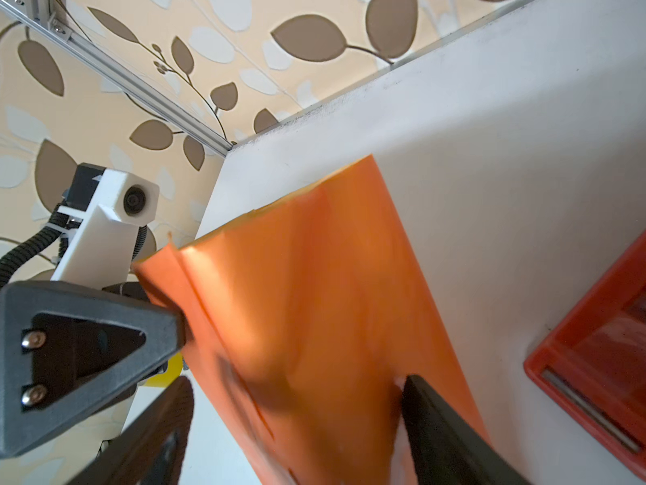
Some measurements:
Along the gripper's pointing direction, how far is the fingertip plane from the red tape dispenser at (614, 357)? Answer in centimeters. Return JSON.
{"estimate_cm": 1.6}
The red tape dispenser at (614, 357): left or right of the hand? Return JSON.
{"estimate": "right"}
